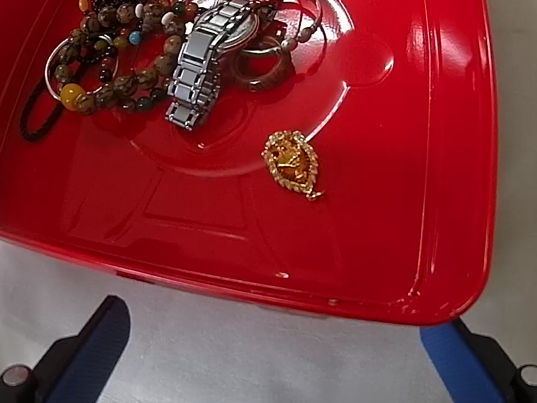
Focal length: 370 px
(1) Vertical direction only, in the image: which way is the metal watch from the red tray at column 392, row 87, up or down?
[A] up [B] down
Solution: A
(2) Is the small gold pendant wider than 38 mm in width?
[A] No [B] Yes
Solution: A
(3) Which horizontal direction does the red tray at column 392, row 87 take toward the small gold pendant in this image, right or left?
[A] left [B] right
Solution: A
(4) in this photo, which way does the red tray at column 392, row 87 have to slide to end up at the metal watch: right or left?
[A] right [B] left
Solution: B
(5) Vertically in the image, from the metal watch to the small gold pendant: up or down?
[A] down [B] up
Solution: A
